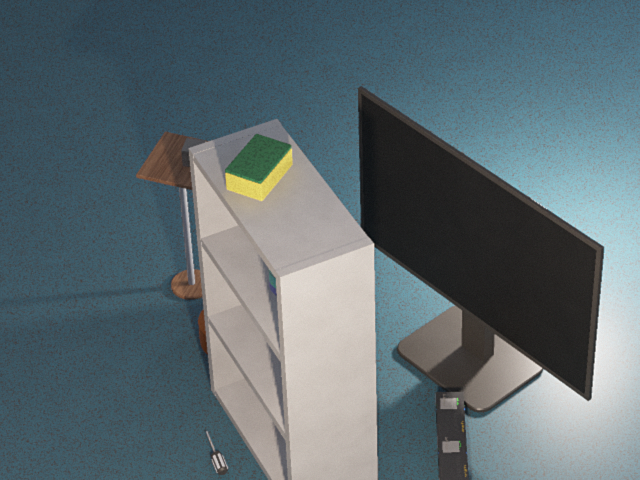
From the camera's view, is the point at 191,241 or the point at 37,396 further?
the point at 191,241

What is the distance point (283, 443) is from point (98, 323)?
0.46 meters

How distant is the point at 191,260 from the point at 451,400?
55.7 centimetres

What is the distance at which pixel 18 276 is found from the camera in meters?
3.79

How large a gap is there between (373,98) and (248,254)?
36.2cm

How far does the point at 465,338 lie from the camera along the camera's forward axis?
11.789 ft

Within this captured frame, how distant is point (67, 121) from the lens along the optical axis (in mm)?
4122

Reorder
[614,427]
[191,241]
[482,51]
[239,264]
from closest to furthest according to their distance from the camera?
[239,264]
[614,427]
[191,241]
[482,51]

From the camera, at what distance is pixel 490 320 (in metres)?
3.48

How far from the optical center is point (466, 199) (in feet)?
11.04

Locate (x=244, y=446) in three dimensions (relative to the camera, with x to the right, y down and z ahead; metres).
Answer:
(-0.126, 0.345, 3.469)

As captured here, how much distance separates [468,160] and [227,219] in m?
0.40

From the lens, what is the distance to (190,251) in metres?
3.70

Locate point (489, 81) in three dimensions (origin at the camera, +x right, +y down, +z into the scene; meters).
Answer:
(0.341, -0.319, 4.176)

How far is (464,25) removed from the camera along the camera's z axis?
14.166 ft

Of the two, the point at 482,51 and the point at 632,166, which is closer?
the point at 632,166

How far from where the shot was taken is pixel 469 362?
3.58 m
